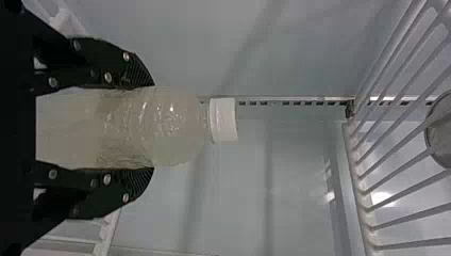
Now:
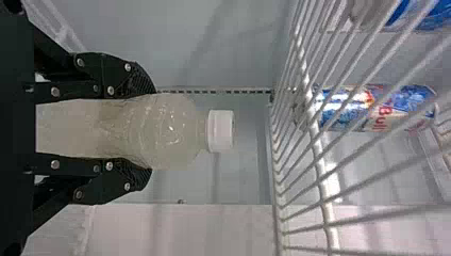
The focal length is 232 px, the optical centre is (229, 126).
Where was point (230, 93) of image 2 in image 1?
[288, 105]
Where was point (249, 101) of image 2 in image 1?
[315, 116]
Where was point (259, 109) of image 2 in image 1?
[326, 126]
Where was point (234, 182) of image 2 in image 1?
[296, 233]
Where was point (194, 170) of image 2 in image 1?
[237, 210]
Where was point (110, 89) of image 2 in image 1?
moved
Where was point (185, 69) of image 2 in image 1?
[229, 72]
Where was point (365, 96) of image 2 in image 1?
out of view
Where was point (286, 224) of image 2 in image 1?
out of view
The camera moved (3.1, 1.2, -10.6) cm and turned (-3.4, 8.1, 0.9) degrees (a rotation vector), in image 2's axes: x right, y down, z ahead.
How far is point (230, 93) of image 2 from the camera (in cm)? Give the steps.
In image 1: (288, 105)
Lens distortion: small
With the camera's turn undone = (288, 105) rotated by (3.4, -8.1, -0.9) degrees = (254, 91)
Disparity in x = 254 − 230 = 24 px
Pixels from centre = 254 − 229 = 25 px
Depth = (focal length × move right − pixels from centre × move ahead) / disparity = (232 × 3.1 − 25 × (-10.6)) / 24 = (719.2 − (-265)) / 24 = 984.2 / 24 = 41.0 cm
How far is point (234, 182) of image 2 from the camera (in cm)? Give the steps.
In image 1: (296, 233)
Lens distortion: small
With the camera's turn undone = (296, 233) rotated by (3.4, -8.1, -0.9) degrees = (262, 213)
Disparity in y = 213 − 182 = 31 px
Pixels from centre = 213 − 126 = 87 px
Depth = (focal length × move down − pixels from centre × move ahead) / disparity = (232 × 1.2 − 87 × (-10.6)) / 31 = (278.4 − (-922.2)) / 31 = 1200.6 / 31 = 38.7 cm
